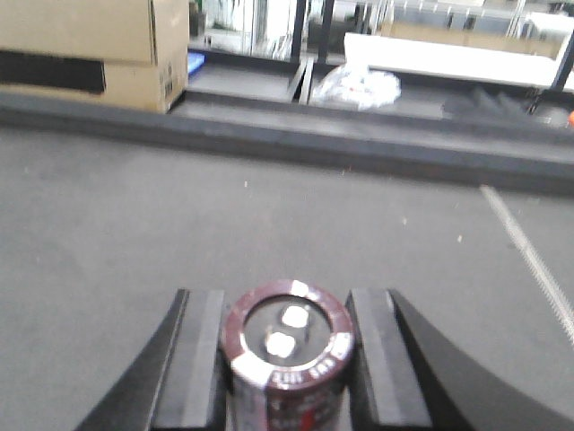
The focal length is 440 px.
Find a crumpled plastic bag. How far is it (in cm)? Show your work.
Pixel: (359, 85)
Edge pixels: (320, 81), (400, 93)
Span in the image = sqrt((400 - 320)^2 + (93 - 81)^2) = 81 px
Actual span: about 29.0 cm
Distance from the camera = focal length * actual span / span in the image = 440 * 29.0 / 81 = 157.5 cm
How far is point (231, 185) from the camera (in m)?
0.849
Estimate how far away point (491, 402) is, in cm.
6.9
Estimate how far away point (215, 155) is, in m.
0.944
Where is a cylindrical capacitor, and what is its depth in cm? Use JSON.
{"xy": [287, 345], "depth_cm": 9.5}
